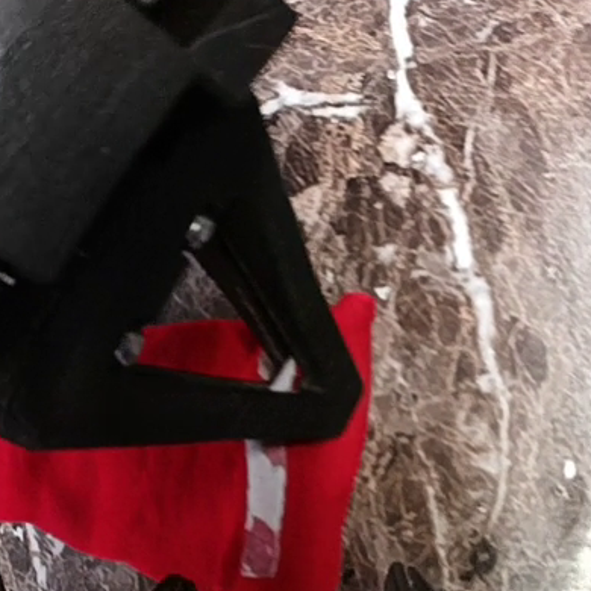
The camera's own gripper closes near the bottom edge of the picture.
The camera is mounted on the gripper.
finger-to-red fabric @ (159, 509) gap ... 2.6 inches.
